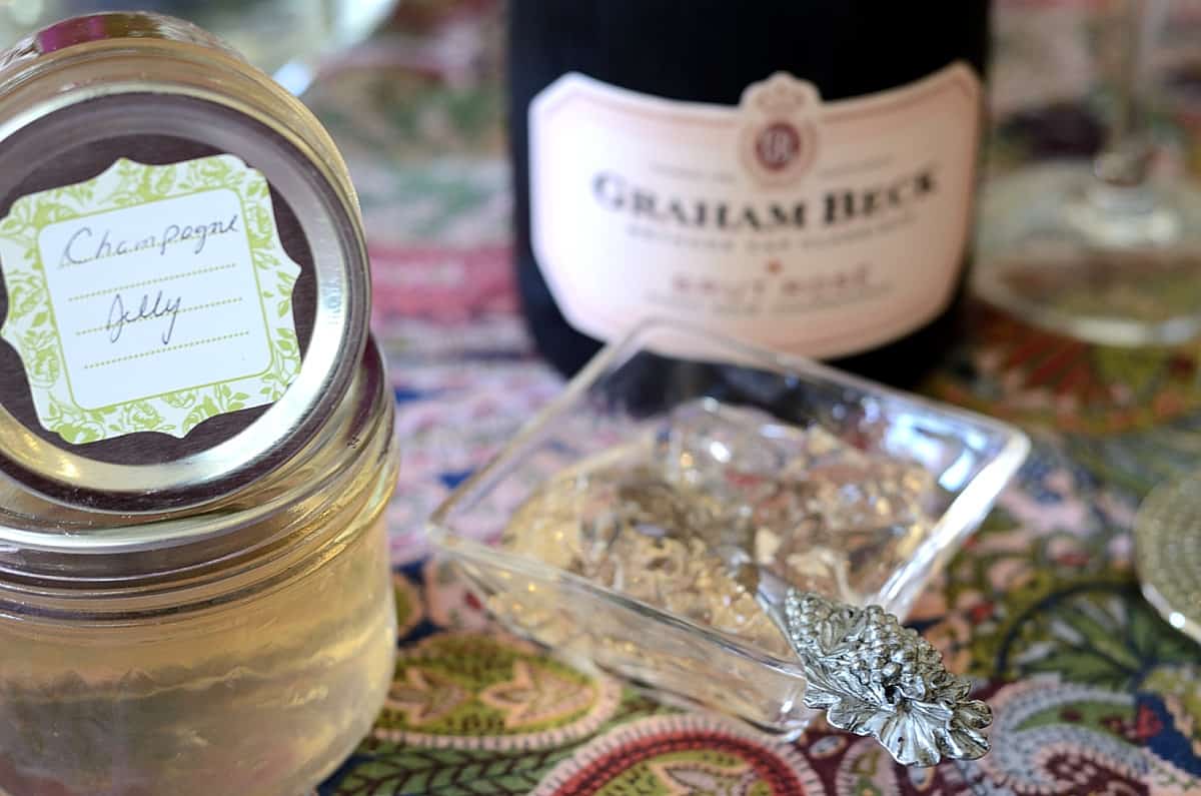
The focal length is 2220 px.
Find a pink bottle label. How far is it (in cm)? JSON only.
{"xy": [757, 207], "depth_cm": 40.7}
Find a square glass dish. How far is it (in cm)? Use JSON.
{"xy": [661, 423], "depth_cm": 41.3}
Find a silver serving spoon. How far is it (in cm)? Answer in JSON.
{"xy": [878, 676], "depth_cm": 31.5}
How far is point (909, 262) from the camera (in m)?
0.424
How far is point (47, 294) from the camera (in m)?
0.313
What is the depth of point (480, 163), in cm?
53.8
